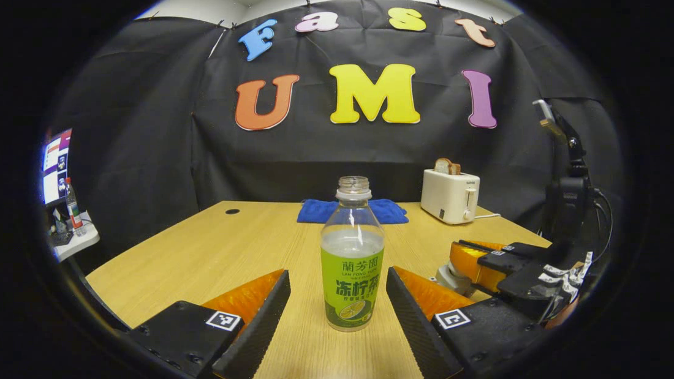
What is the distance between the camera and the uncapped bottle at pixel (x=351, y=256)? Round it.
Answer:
14 centimetres
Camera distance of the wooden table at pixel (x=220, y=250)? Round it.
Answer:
34 centimetres
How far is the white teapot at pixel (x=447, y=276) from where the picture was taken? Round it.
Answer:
20 centimetres
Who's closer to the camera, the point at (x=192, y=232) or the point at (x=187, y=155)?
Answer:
the point at (x=192, y=232)
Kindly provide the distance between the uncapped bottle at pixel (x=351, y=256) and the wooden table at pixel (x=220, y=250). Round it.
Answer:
34 centimetres
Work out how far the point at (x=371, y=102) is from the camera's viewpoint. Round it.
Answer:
63 centimetres
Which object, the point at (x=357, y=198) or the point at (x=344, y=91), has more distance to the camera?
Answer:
the point at (x=344, y=91)
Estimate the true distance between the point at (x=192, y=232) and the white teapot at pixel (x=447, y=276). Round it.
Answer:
57 centimetres
